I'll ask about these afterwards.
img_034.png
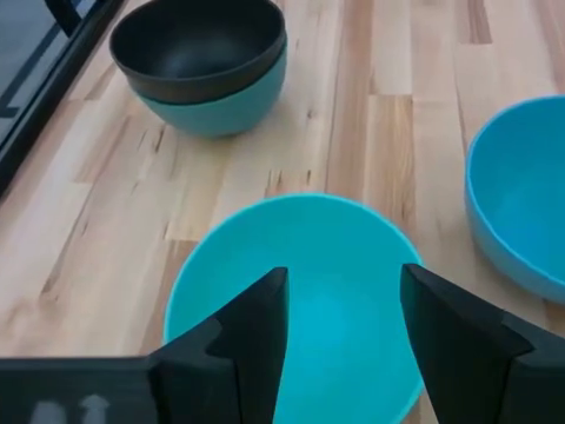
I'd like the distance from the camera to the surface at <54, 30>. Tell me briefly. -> 2289mm.
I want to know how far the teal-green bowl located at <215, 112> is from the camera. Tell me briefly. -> Estimated at 324mm.
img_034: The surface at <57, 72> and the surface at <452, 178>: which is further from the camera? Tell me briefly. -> the surface at <57, 72>
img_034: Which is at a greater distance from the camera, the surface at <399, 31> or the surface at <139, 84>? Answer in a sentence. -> The surface at <399, 31> is the more distant one.
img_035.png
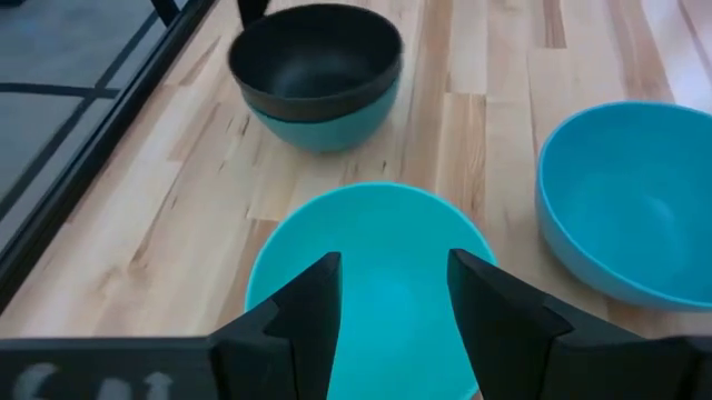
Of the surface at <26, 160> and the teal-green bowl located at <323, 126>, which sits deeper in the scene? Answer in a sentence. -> The surface at <26, 160>, it's more distant.
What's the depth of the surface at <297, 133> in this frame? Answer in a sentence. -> Its depth is about 310mm.
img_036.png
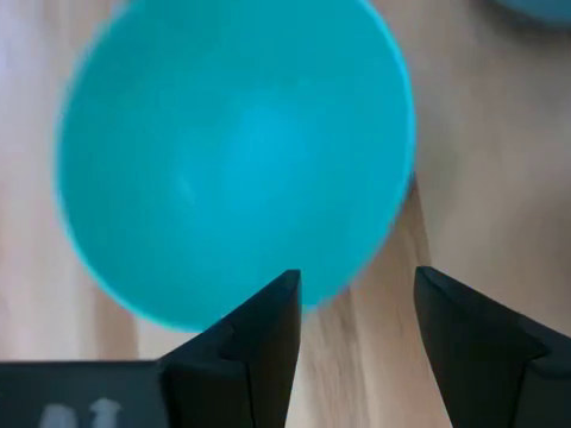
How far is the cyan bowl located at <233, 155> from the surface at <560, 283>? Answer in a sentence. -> They're about 179mm apart.
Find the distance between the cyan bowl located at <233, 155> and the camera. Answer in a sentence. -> It's about 217mm away.
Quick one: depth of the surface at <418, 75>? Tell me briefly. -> Estimated at 204mm.
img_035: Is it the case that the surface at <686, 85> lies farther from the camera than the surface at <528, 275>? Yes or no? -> yes
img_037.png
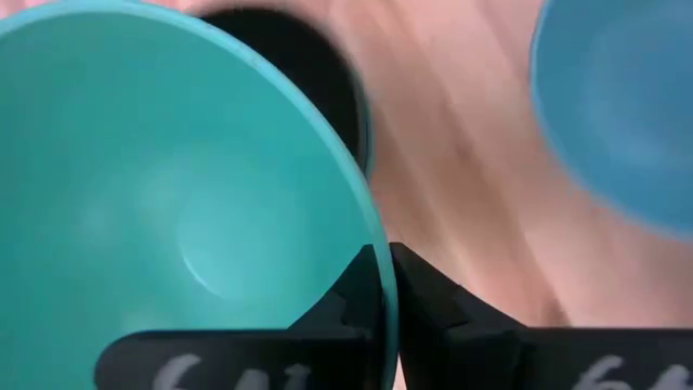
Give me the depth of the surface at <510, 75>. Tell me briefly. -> Depth: 223mm.
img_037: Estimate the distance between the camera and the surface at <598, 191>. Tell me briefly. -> 151mm or so.
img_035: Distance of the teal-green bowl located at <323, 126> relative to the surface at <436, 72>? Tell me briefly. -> Best guess: 184mm.
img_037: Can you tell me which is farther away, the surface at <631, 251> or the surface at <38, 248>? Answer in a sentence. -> The surface at <631, 251> is deeper.
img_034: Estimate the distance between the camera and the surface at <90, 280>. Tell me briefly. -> Depth: 328mm.
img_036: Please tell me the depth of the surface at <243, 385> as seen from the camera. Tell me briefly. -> About 55mm.
